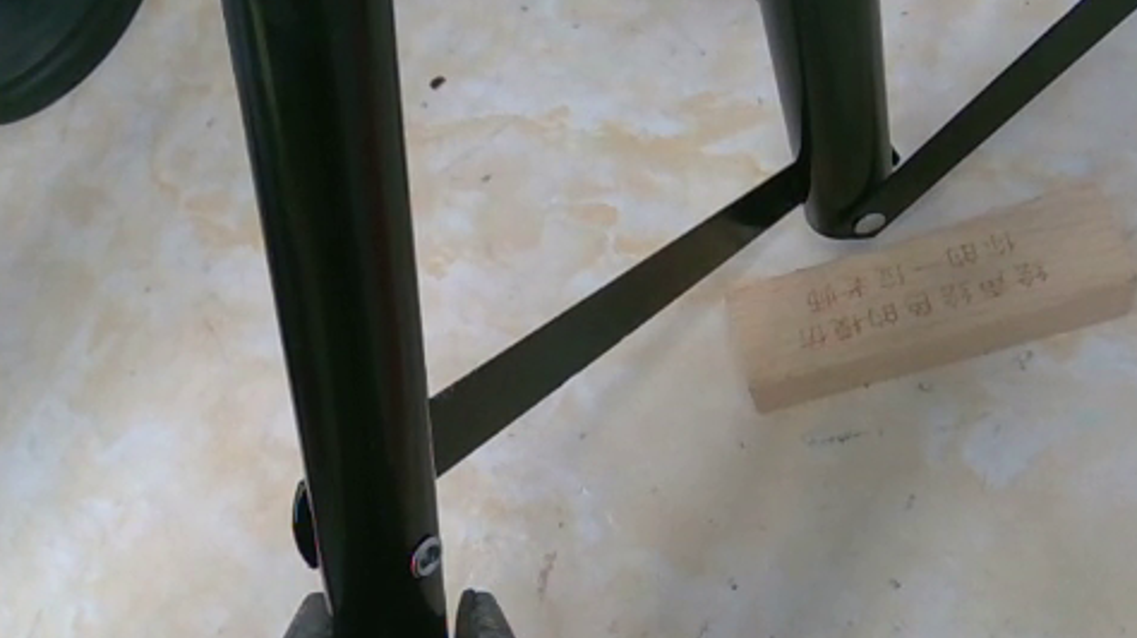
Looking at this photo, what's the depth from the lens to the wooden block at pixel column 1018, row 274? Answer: From the lens, the wooden block at pixel column 1018, row 274 is about 20 cm away.
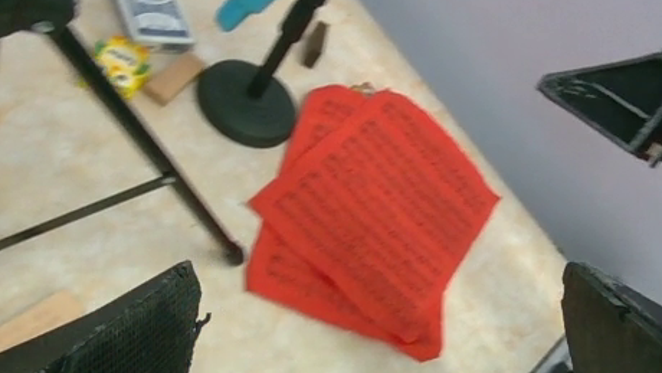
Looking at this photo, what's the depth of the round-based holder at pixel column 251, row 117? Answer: From the lens, the round-based holder at pixel column 251, row 117 is about 63 cm away.
